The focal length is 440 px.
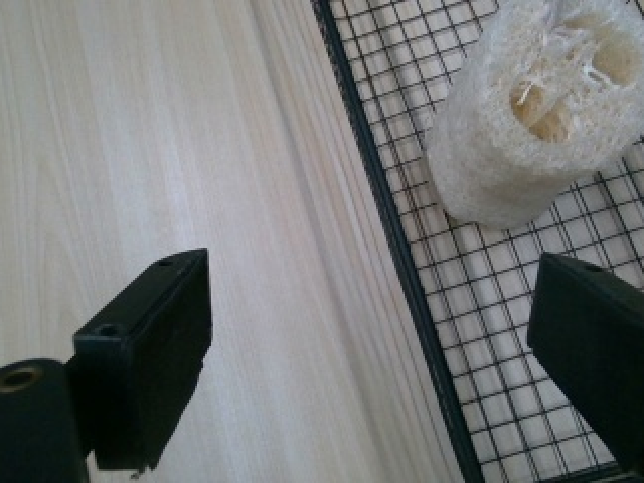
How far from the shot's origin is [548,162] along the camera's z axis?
137 millimetres

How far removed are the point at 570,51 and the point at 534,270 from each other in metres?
0.104

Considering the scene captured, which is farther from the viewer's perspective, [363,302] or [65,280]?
[65,280]

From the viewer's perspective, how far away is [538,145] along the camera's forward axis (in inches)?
5.38

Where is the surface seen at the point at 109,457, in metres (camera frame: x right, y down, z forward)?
(-0.033, 0.034, 0.068)

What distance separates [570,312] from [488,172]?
82mm

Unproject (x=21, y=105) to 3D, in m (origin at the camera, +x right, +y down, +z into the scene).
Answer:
(-0.178, -0.080, 0.259)

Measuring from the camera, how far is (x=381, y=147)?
0.744ft

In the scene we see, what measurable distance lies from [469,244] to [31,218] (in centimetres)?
23.7

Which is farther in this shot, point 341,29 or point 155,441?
point 341,29

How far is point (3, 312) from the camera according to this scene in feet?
0.775

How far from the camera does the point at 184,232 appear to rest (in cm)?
23.2

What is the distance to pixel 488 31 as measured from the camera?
0.141m

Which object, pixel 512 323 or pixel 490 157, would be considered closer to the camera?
pixel 490 157

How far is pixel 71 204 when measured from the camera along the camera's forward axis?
24.3 cm

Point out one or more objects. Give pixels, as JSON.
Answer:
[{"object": "wire basket", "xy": [385, 202]}]

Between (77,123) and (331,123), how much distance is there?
14.7 cm

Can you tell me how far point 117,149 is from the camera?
9.65 inches
